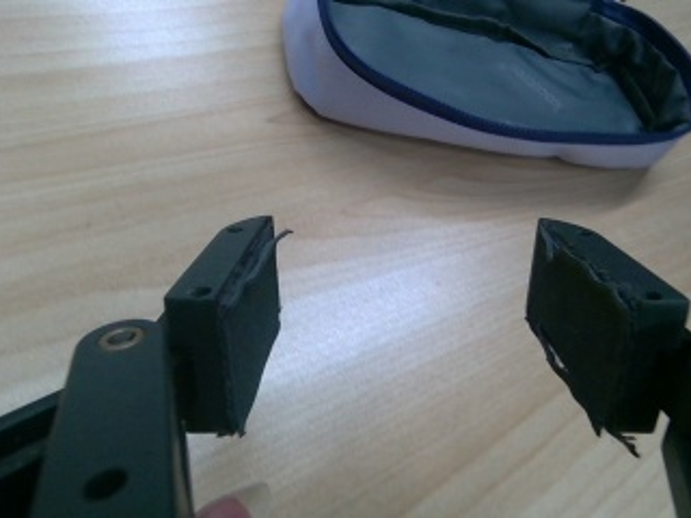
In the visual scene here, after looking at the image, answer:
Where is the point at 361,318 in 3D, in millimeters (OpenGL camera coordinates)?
(6, -22, -172)

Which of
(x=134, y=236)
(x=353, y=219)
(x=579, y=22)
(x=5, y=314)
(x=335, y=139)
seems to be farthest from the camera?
(x=579, y=22)

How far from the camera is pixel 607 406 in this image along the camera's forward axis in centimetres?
7.6

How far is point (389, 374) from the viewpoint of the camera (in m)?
0.16

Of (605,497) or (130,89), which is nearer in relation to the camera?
(605,497)

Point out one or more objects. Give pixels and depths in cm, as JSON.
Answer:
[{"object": "case", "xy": [502, 83], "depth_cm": 25.7}]

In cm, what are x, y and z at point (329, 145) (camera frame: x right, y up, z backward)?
(-0.7, 5.1, -21.1)

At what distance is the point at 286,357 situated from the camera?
15.9 cm

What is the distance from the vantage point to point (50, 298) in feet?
0.49

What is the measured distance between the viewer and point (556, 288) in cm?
9.2

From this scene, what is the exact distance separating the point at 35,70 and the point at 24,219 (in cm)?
7.2

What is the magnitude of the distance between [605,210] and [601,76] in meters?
0.11

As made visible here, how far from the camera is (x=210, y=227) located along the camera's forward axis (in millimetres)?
176

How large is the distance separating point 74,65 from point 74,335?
0.12 m

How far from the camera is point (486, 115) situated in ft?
0.77

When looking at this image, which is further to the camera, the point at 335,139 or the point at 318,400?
the point at 335,139

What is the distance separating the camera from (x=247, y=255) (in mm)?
90

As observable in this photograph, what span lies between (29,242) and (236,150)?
0.08 metres
